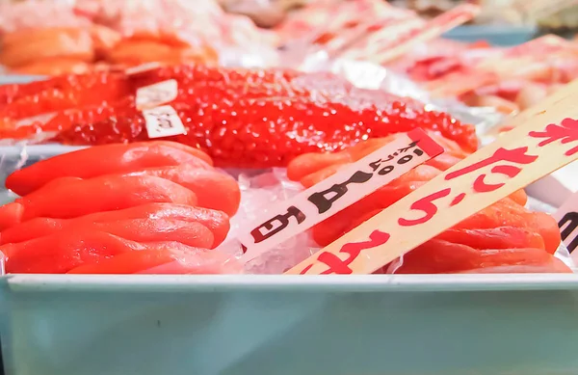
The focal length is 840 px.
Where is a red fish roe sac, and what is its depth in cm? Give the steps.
Location: (276, 125)
Opposite edges: (54, 140), (473, 128)
Span in the image = √((473 − 54)² + (140 − 128)²) = 419 px
True span ≈ 29.6 cm
Distance = focal length × true span / span in the image = 840 × 29.6 / 419 = 59.3 cm
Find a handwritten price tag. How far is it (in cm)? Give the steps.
Location: (338, 191)
Opposite edges: (244, 245), (431, 139)
Span in the image = √((431 − 244)² + (245 − 139)²) = 215 px
True span ≈ 12.2 cm
Distance = focal length × true span / span in the image = 840 × 12.2 / 215 = 47.7 cm
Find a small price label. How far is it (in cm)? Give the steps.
Location: (163, 121)
Opposite edges: (143, 115), (186, 130)
Span in the image = √((186 − 143)² + (130 − 115)²) = 46 px
True span ≈ 3.2 cm
Distance = focal length × true span / span in the image = 840 × 3.2 / 46 = 58.4 cm
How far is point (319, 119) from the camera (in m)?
0.604
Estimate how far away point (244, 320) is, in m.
0.418
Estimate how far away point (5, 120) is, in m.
0.650
